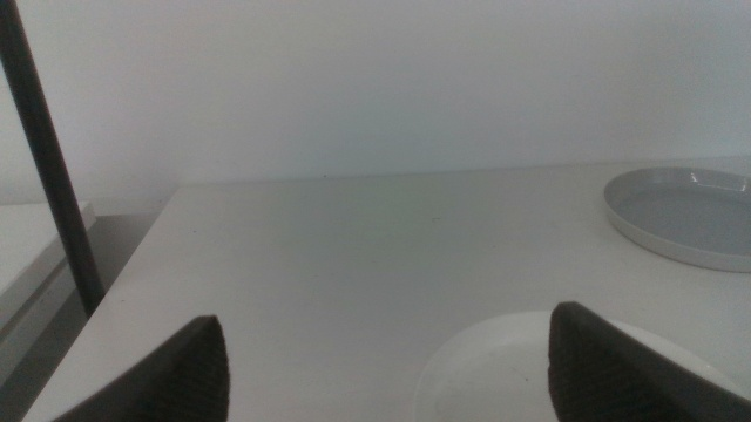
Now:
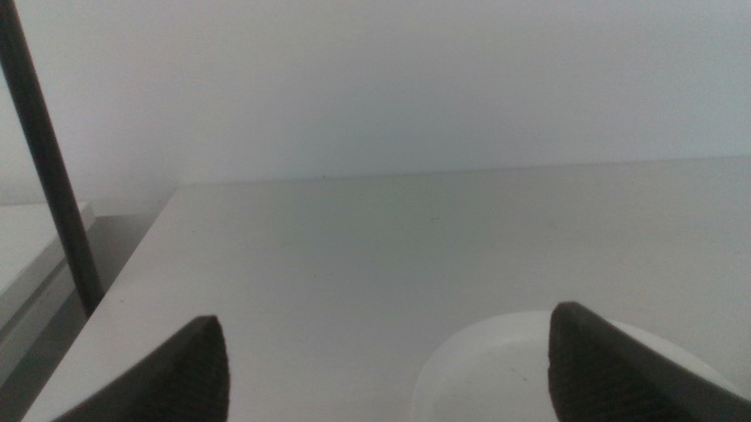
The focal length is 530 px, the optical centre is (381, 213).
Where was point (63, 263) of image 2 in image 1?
[64, 262]
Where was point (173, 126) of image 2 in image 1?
[173, 125]
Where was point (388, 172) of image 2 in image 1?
[389, 173]
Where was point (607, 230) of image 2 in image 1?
[608, 230]
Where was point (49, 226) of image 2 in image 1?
[50, 226]
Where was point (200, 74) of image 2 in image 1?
[200, 74]
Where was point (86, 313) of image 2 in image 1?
[86, 313]
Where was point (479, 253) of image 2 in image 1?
[480, 253]
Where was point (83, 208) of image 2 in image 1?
[84, 207]
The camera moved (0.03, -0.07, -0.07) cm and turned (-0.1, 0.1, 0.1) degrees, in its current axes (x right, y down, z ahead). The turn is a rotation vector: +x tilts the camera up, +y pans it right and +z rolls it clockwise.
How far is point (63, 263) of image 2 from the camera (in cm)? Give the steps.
In image 1: (64, 262)
Lens distortion: small
Without the rotation = (64, 262) rotated by (0.1, -0.1, -0.1) degrees = (63, 262)
Parallax in y = 262 - 263 = -1 px, too small to triangulate
Depth: about 54.8 cm
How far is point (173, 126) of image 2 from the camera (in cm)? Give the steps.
In image 1: (173, 125)
Lens distortion: small
Without the rotation = (173, 125) rotated by (0.1, -0.1, -0.1) degrees = (172, 124)
Parallax in y = 124 - 126 = -2 px, too small to triangulate
Depth: about 62.9 cm
